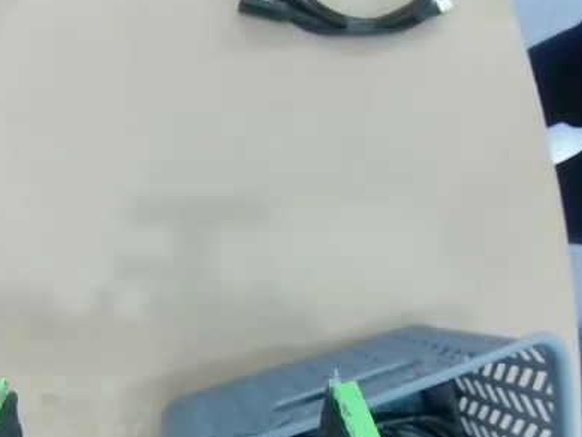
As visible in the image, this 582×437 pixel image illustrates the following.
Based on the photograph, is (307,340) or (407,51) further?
(407,51)

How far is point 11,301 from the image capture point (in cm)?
30.3

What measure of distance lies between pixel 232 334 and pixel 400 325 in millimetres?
118

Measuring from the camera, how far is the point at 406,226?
14.73 inches

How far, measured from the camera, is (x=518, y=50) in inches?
16.12

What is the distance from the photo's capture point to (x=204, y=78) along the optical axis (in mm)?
342

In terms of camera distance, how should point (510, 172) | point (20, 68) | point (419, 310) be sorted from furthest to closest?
point (510, 172) → point (419, 310) → point (20, 68)

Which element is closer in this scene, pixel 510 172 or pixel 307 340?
pixel 307 340

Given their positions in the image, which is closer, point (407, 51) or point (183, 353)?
point (183, 353)

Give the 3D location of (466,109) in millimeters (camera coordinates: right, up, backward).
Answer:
(132, 82, -392)

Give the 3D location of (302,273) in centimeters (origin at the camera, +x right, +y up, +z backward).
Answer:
(0.8, -3.5, -35.3)

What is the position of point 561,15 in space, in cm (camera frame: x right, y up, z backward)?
(80.3, 59.8, -139.7)

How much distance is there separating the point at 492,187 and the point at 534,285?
0.282 ft

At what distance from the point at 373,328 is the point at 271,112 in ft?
0.52

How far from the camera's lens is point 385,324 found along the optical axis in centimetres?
36.8

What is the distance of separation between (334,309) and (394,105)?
14.7 centimetres

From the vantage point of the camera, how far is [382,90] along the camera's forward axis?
374mm

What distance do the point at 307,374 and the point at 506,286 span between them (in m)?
0.18

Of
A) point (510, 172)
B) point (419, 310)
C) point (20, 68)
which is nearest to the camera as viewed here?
point (20, 68)

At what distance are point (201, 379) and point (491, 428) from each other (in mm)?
196

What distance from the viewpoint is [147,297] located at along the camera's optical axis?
32.6 centimetres

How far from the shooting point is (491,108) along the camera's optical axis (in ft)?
1.31

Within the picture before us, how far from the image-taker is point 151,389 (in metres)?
0.32
